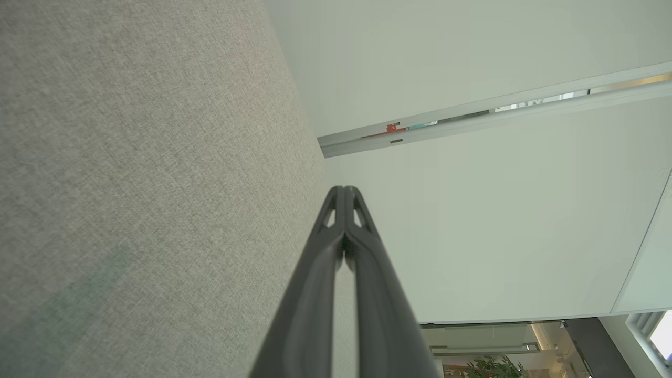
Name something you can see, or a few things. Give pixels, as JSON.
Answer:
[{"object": "leafy green plant", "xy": [488, 365]}]

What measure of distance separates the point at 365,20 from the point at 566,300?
4.262ft

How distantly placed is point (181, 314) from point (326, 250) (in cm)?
14.0

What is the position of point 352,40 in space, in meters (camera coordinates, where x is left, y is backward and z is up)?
(-0.037, -0.621, 0.342)

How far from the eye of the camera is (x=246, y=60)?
0.861 ft

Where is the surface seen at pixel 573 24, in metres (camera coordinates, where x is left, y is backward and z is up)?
(-0.527, -0.540, 0.347)

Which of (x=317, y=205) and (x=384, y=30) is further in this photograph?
(x=384, y=30)

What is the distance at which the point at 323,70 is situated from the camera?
66.9 cm

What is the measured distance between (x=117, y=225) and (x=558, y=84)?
855 mm

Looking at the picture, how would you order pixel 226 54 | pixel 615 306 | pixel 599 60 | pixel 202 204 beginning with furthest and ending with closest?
pixel 615 306
pixel 599 60
pixel 226 54
pixel 202 204

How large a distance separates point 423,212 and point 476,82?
0.432 m

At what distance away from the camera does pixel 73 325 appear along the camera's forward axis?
4.17 inches

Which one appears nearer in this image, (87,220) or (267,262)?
(87,220)

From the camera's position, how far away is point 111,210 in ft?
0.413

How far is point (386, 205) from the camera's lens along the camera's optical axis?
2.880 ft

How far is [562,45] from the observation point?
56.3 centimetres

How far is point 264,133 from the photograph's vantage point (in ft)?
0.882

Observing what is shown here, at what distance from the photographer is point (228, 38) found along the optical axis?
0.240 m
